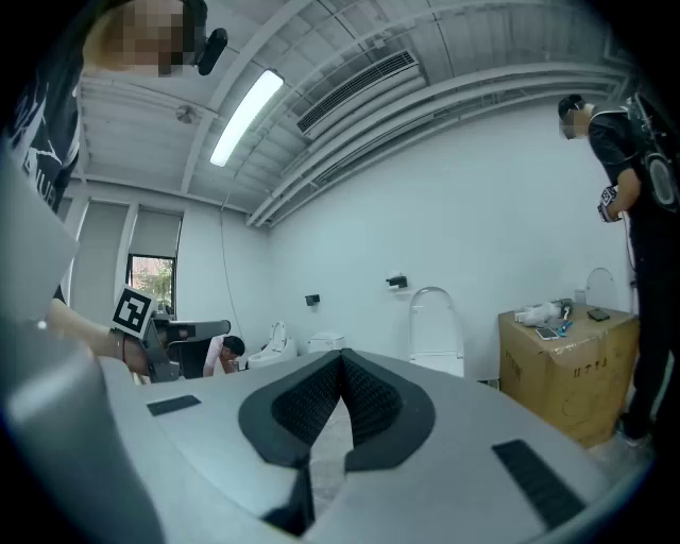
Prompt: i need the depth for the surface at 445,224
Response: 1241 mm from the camera.

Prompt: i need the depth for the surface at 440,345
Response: 989 mm from the camera.

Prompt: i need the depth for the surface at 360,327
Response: 1665 mm from the camera.

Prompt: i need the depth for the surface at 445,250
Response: 1234 mm from the camera.

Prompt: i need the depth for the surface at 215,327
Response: 211 mm from the camera.

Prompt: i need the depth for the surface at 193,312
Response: 1677 mm from the camera.

